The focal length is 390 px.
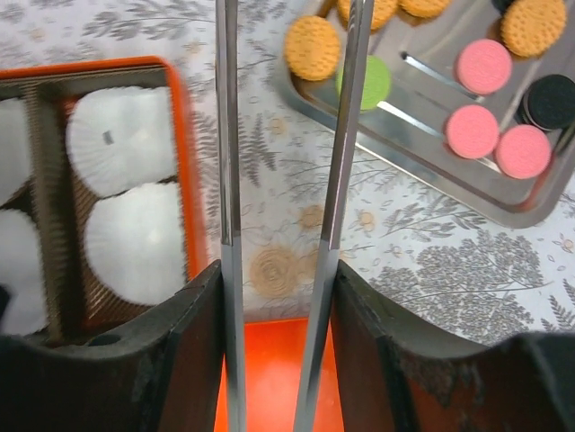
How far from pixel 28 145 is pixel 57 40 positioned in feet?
0.310

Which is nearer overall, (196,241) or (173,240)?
(196,241)

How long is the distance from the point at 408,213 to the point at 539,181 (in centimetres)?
11.6

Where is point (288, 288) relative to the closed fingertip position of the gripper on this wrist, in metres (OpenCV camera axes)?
(0.004, 0.041, 0.176)

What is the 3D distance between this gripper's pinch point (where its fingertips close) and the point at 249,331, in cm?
18.2

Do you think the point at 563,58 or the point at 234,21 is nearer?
the point at 234,21

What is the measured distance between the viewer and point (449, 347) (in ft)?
0.218

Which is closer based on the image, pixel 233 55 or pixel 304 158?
pixel 233 55

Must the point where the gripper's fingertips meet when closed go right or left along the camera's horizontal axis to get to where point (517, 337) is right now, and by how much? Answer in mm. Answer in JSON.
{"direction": "right", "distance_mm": 23}

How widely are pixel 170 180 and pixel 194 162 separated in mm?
31

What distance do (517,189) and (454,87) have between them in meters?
0.102

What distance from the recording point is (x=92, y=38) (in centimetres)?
32.4

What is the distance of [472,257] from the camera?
33.1cm

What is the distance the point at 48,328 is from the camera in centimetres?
27.9

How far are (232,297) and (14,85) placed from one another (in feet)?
0.884

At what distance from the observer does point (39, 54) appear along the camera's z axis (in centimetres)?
32.2

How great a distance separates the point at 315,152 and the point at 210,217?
4.08 inches

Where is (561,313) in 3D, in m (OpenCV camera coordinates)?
(0.235, 0.084, 0.332)

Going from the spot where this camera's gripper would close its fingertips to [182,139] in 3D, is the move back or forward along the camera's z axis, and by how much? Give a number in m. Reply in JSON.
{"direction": "forward", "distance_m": 0.128}

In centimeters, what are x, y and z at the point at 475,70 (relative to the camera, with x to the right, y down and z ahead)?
(15.7, -12.1, 32.6)

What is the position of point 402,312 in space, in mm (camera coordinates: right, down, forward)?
(28, 23, 93)

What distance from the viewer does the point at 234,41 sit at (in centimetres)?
12.0

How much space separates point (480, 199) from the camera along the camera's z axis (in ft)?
1.051

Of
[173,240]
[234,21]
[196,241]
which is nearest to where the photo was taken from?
[234,21]

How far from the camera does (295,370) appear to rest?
0.318 meters

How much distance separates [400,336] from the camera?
77 millimetres

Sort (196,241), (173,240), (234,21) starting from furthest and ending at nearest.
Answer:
(173,240) → (196,241) → (234,21)
